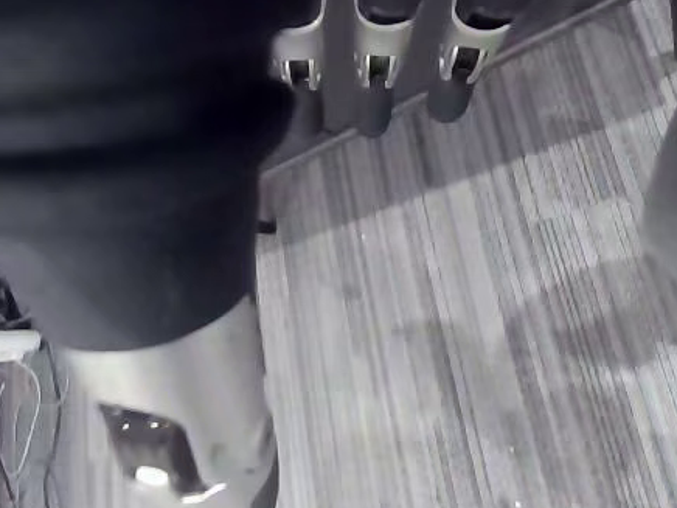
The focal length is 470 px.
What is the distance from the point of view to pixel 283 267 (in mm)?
841

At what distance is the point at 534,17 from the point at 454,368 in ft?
1.45

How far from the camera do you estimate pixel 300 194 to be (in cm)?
83.9

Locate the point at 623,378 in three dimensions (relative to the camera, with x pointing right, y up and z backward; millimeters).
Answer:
(317, -138, -533)

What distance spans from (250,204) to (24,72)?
0.03 metres

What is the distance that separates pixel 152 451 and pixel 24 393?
5.090ft

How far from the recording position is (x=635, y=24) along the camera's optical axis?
0.57 metres

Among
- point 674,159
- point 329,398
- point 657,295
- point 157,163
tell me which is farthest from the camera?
point 329,398

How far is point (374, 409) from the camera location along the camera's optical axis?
70.5cm

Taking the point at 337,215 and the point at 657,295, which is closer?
the point at 657,295

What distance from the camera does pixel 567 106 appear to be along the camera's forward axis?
0.60 m

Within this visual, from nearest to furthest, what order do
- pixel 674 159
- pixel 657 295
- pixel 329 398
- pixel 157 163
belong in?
1. pixel 157 163
2. pixel 674 159
3. pixel 657 295
4. pixel 329 398

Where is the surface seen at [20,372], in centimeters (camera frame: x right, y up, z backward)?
(-91.5, -33.9, -134.3)

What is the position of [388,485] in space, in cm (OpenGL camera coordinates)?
(7.1, -32.7, -67.8)

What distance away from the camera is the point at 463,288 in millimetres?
649

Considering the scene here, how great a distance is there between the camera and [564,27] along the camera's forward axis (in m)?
0.38

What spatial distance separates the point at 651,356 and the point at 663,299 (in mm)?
64

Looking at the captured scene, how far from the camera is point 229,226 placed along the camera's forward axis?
6.3 cm

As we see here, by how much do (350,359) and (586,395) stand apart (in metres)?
0.33

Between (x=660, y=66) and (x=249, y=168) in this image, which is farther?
(x=660, y=66)

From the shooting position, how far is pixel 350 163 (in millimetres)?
786

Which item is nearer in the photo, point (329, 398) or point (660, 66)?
point (660, 66)

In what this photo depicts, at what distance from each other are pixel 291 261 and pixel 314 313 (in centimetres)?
10.4
